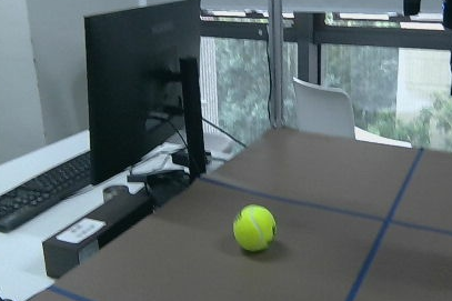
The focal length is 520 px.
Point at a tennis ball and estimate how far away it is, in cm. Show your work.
Location: (254, 223)
Endpoints: (254, 204), (254, 251)
Span in pixels = 251 - 204 = 47 px
True span ≈ 6.9 cm
Distance = focal length · true span / span in pixels = 520 · 6.9 / 47 = 76.3 cm
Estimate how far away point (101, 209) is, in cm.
96.3
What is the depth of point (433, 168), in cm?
106.5
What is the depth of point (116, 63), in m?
1.014
